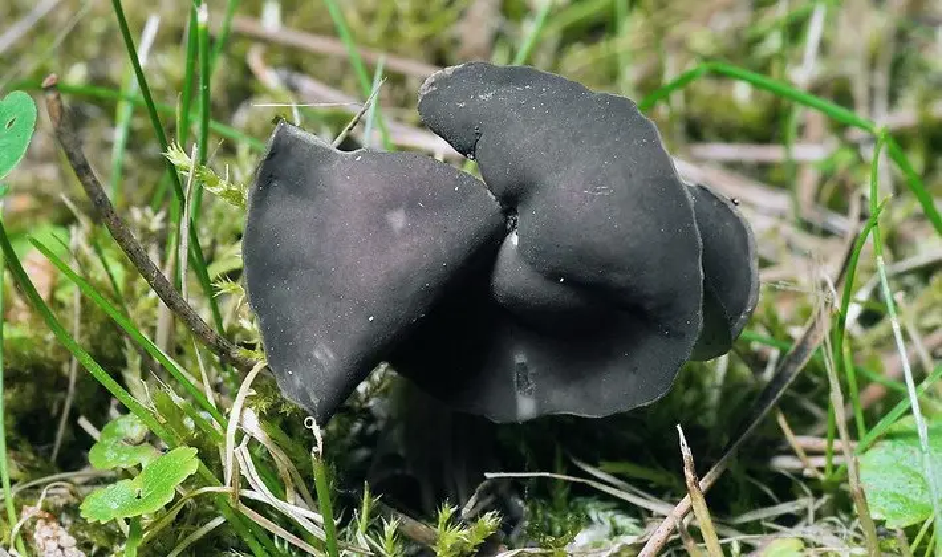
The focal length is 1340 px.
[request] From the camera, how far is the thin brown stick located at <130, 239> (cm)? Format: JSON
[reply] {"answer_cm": 13.1}
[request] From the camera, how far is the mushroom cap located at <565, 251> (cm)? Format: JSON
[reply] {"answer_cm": 12.9}
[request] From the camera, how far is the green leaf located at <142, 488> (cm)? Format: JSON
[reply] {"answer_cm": 13.4}
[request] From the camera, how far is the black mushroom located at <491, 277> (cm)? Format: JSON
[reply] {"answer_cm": 13.6}
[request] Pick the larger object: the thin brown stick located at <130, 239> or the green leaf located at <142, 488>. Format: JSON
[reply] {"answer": "thin brown stick"}
